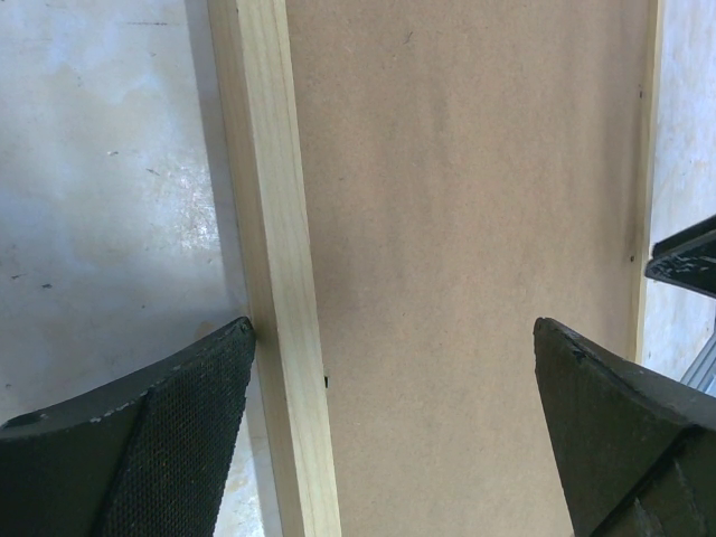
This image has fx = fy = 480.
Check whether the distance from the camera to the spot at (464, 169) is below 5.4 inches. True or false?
false
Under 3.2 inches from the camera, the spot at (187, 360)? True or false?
false
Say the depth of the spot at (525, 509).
Judging by eye, the spot at (525, 509) is 11 inches from the camera.
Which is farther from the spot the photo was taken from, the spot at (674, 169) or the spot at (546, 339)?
Of the spot at (674, 169) and the spot at (546, 339), the more distant from the viewpoint is the spot at (674, 169).
